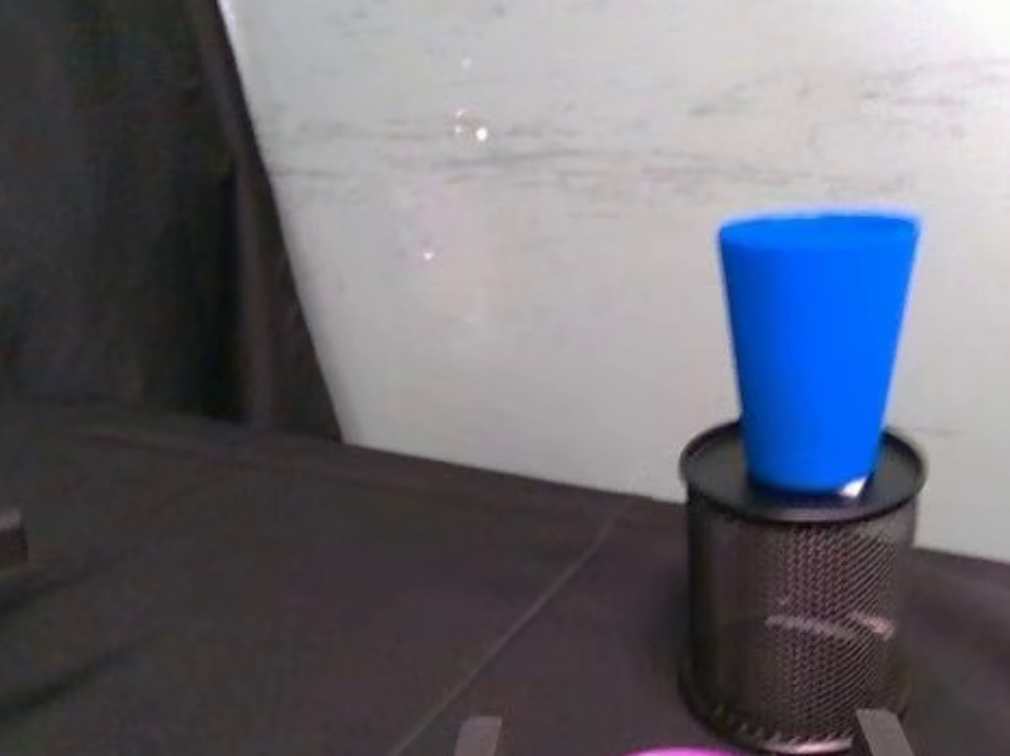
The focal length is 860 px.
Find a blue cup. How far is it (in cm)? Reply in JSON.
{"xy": [813, 278], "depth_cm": 24.6}
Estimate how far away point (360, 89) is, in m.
0.82
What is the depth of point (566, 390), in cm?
83.8
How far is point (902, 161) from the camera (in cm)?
60.5
